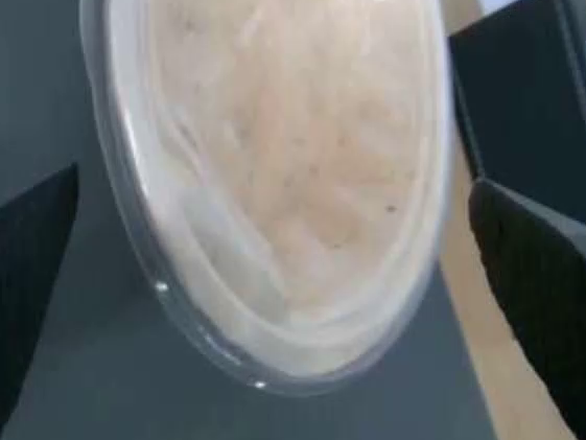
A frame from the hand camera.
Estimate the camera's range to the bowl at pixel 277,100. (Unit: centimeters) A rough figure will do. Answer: 21 centimeters, roughly.
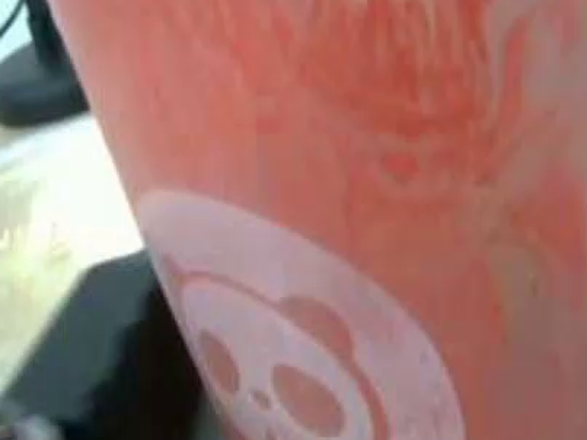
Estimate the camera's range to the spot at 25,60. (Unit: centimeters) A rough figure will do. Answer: 66 centimeters, roughly.
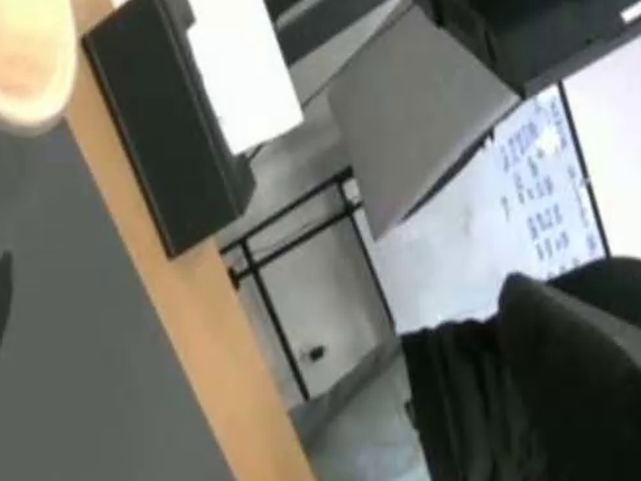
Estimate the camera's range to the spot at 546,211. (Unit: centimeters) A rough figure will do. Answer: 289 centimeters, roughly.
